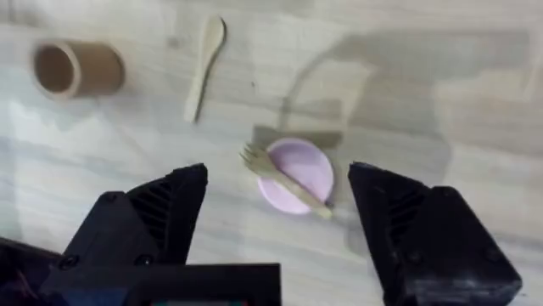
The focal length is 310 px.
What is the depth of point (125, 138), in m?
0.36
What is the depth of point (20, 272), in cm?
42.9
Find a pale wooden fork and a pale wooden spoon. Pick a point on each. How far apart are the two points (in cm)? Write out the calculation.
Pale wooden fork: pixel (259, 164), depth ≈ 32.7 cm
Pale wooden spoon: pixel (214, 33), depth ≈ 31.0 cm
Offset in the image plane ≈ 13.9 cm
Depth offset = 32.7 − 31.0 = 1.7 cm
Distance = √(offset in the image plane² + depth offset²) = √(13.9² + 1.7²) = 14.0 cm
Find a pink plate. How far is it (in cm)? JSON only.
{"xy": [302, 161], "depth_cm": 32.0}
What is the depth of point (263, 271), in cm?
10.1
